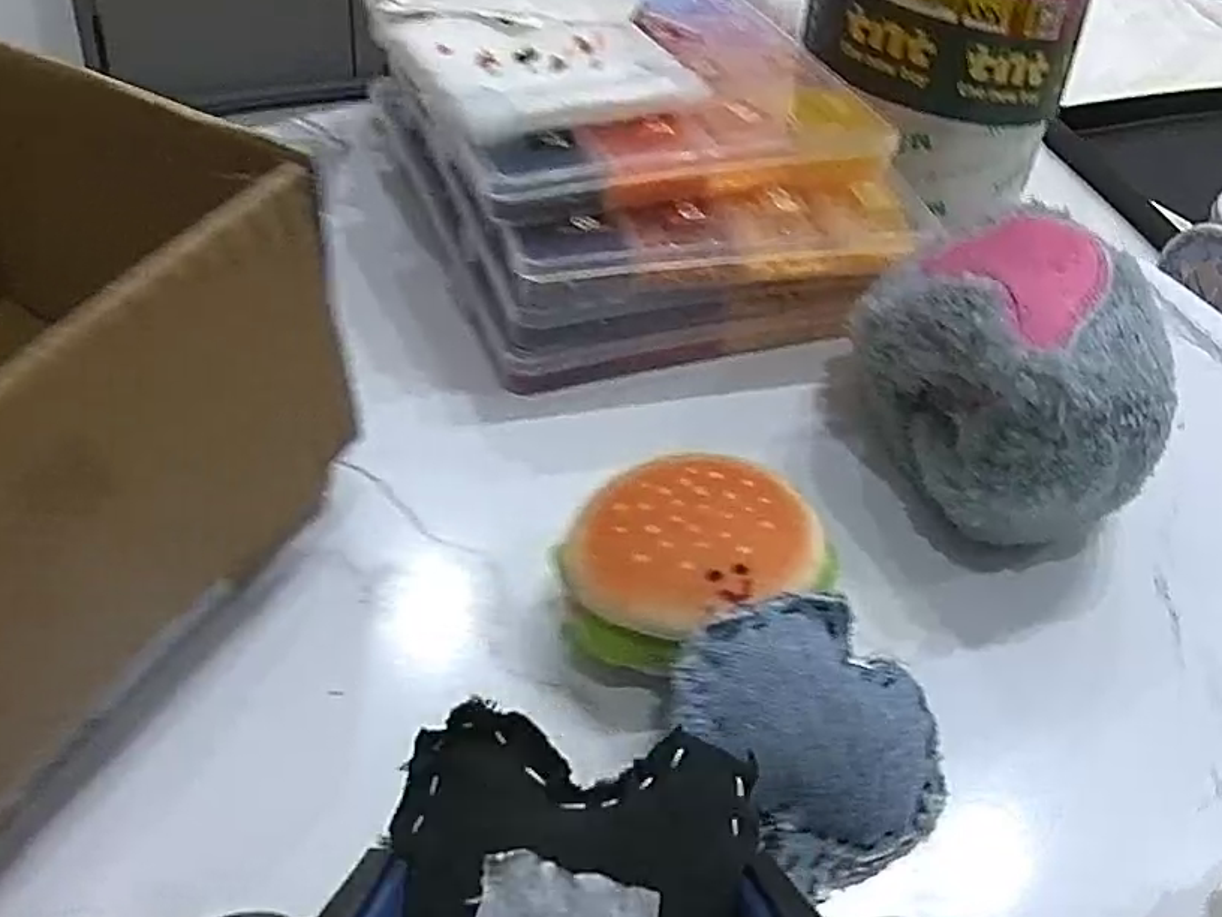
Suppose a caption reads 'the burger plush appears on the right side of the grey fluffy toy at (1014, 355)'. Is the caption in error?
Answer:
yes
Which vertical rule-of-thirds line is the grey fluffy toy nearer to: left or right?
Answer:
right
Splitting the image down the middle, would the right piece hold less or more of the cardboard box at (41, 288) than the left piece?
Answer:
less
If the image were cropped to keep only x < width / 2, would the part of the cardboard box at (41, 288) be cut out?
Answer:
no
